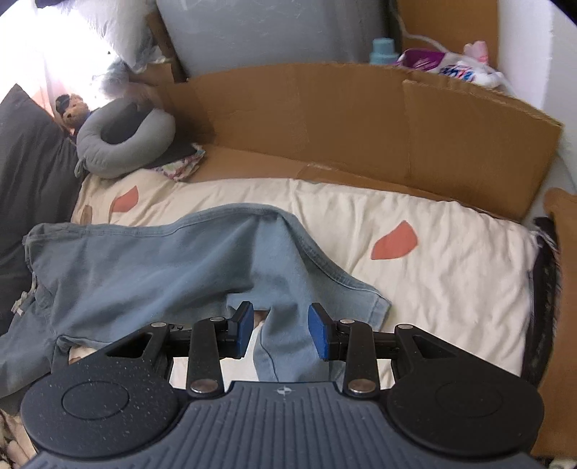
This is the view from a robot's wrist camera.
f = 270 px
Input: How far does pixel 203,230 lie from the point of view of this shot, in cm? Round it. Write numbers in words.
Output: Forty centimetres
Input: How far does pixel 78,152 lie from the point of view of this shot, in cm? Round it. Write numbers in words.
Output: Fifty-two centimetres
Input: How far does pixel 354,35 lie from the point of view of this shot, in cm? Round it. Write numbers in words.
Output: Thirty-seven centimetres
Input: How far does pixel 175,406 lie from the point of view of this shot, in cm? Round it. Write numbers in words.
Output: Five centimetres
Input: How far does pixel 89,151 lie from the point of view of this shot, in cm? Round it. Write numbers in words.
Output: Fifty-one centimetres
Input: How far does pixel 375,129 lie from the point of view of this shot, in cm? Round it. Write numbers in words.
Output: Thirty-nine centimetres
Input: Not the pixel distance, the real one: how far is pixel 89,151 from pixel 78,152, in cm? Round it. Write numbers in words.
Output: Six centimetres
